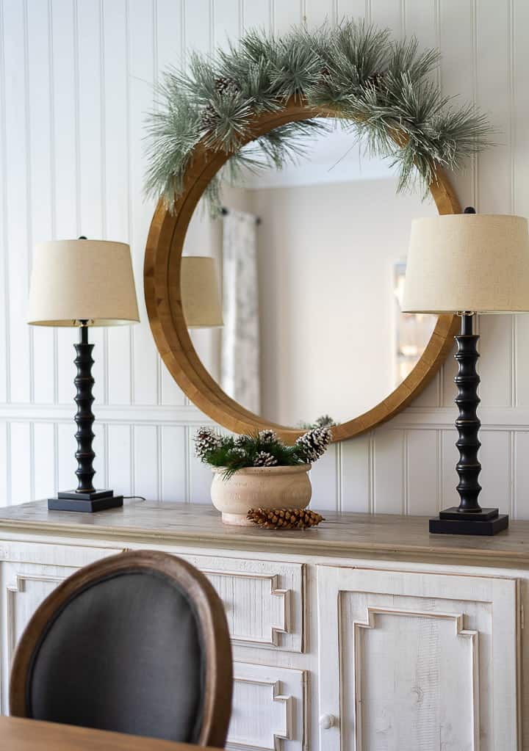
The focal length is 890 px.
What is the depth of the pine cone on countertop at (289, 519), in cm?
202.7
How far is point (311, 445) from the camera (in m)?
2.160
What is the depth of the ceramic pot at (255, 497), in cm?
209.0
